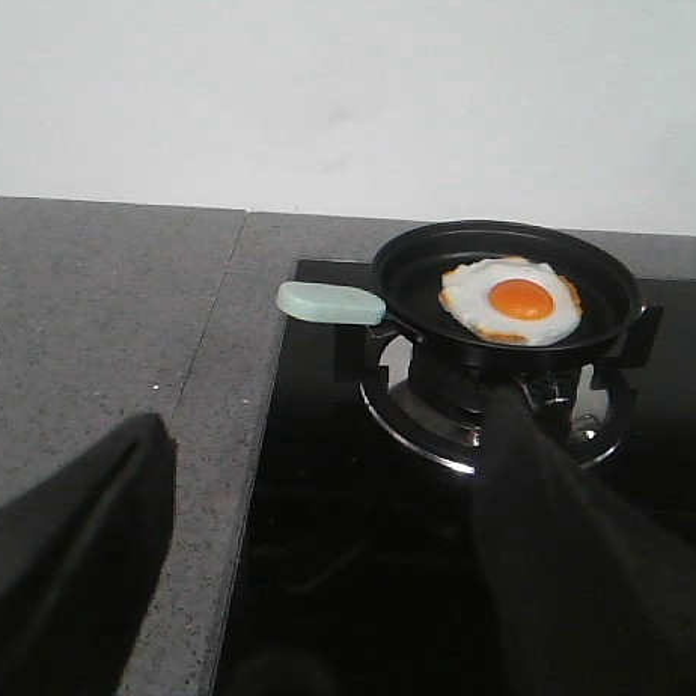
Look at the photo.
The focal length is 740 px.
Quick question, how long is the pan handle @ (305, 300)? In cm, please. around 6.1 centimetres
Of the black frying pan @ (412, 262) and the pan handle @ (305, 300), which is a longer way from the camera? the black frying pan
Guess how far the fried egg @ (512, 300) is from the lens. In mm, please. around 461 millimetres
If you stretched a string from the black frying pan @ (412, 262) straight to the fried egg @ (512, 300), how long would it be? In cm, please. around 7.7 centimetres
